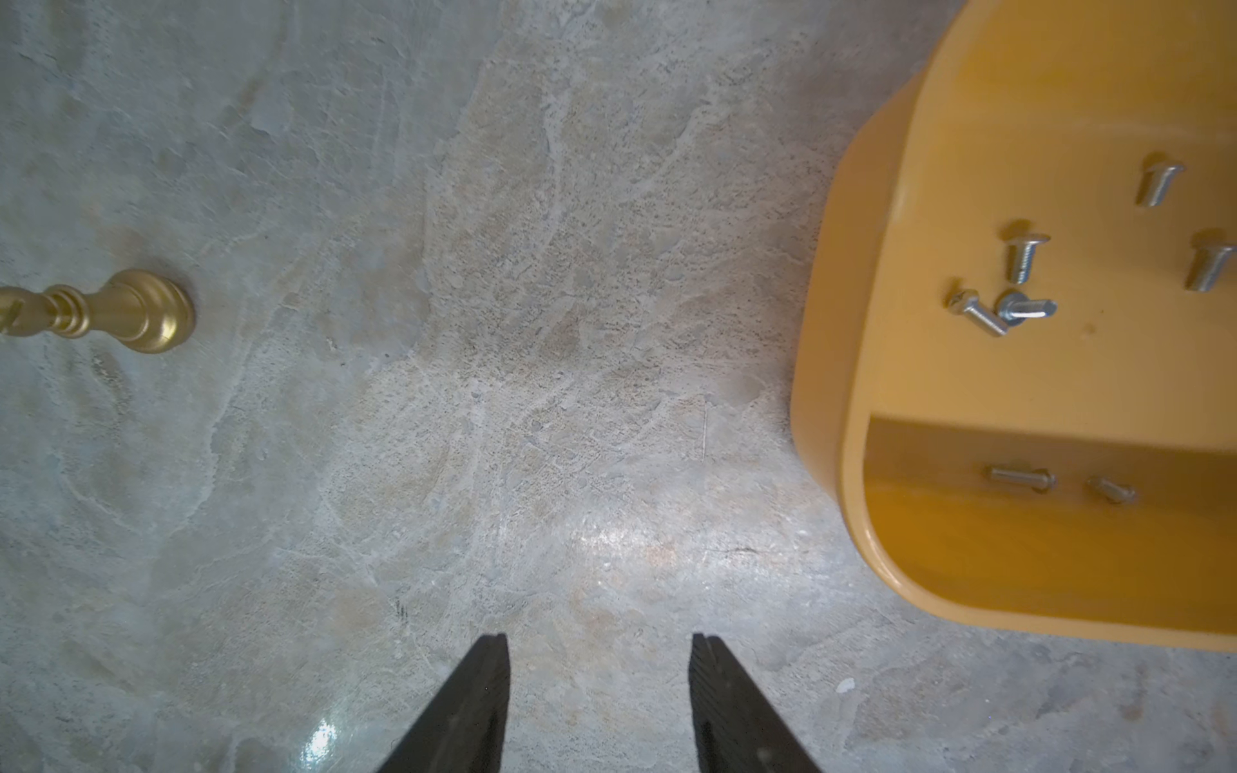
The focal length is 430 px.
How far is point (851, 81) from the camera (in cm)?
15.2
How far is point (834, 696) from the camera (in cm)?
20.1
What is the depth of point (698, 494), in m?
0.183
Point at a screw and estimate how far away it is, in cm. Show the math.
Pixel: (964, 304)
Endpoints: (953, 296), (1007, 326)
Apparent size = sqrt((1007 - 953)^2 + (326 - 296)^2) = 62 px
Real size ≈ 2.4 cm
Depth = focal length * real size / apparent size = 430 * 2.4 / 62 = 16.6 cm
